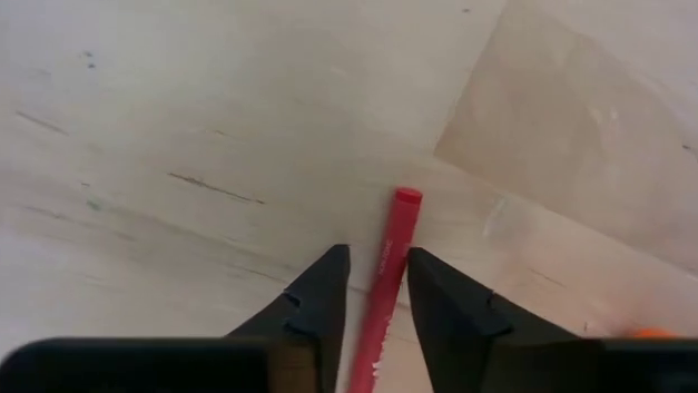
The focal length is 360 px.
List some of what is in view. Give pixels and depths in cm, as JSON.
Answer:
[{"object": "red crayon", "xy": [389, 274], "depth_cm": 10.4}]

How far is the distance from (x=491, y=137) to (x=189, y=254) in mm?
90

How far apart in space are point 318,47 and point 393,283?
6.7cm

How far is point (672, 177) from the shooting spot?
110 millimetres

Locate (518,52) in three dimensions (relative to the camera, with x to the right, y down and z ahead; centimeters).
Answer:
(4.4, -3.7, 9.4)

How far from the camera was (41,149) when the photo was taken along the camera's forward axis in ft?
0.287

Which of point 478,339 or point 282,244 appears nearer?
point 478,339

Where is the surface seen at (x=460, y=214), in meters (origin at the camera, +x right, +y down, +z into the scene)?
(0.033, 0.005, 0.106)

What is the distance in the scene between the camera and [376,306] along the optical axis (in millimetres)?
107

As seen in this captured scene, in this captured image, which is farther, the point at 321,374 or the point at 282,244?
the point at 282,244

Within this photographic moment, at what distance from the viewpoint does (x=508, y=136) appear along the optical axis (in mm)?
100

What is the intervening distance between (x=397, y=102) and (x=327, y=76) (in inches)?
0.76

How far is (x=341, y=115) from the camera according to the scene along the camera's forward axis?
93 mm

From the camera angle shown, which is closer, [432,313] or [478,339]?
[478,339]

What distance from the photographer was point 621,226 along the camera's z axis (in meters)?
0.113

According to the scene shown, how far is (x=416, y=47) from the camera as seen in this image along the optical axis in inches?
3.57

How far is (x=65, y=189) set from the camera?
91 millimetres

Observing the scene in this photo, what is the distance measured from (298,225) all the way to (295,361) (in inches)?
2.39
